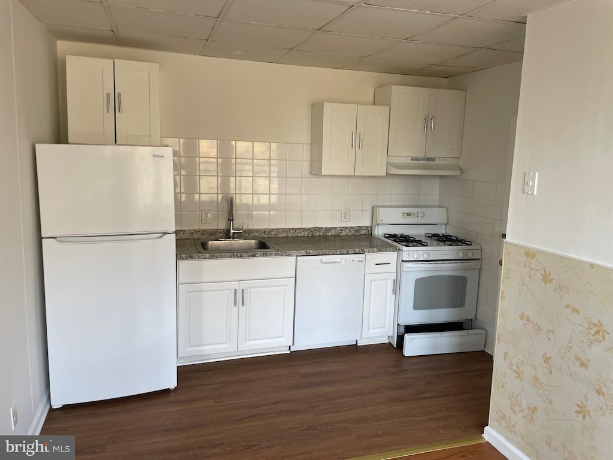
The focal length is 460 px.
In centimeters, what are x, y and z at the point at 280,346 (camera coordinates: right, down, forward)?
(-20, 92, 360)

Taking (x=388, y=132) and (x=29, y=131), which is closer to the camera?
(x=29, y=131)

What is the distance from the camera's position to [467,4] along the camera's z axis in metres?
2.20

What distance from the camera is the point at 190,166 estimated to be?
371 cm

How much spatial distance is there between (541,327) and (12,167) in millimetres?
2701

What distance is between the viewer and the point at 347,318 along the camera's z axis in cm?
373

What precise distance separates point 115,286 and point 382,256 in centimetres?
202

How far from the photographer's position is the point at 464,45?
3.01m

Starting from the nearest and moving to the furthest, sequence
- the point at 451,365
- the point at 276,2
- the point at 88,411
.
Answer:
1. the point at 276,2
2. the point at 88,411
3. the point at 451,365

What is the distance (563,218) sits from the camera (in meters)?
2.14

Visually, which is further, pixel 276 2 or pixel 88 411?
pixel 88 411

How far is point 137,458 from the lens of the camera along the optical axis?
2369mm

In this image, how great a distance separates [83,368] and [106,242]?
30.9 inches

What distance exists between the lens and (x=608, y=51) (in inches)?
75.6

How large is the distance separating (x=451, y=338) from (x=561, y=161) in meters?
2.00

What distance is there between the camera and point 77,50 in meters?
3.29

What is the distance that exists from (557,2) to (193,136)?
2.61m

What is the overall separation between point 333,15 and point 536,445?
2467 mm

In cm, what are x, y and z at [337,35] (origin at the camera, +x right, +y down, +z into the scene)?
(20, -122, 287)

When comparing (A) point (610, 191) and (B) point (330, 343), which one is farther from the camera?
(B) point (330, 343)

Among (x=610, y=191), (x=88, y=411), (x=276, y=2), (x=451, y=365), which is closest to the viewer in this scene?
(x=610, y=191)

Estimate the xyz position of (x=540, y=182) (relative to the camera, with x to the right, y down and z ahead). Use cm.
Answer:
(115, -23, 225)

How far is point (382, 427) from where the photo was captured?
2.71 metres
